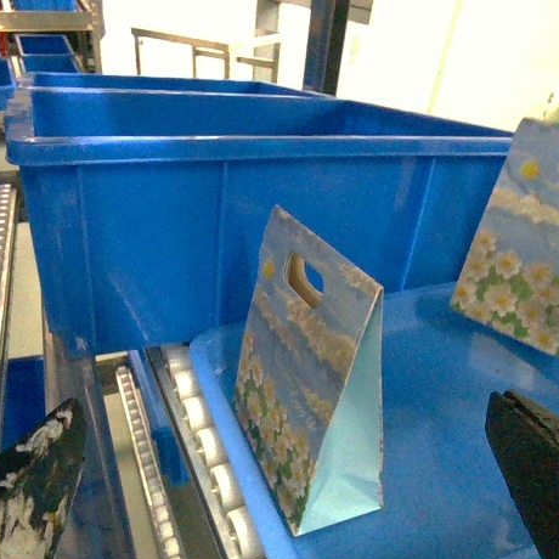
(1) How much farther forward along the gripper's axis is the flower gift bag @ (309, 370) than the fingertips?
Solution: 12.9 centimeters
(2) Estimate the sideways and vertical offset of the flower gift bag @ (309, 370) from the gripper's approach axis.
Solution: right by 2.2 centimeters, down by 9.1 centimeters
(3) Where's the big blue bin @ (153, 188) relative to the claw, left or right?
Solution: left
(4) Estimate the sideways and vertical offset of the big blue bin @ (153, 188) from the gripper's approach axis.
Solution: left by 7.5 centimeters, down by 3.6 centimeters
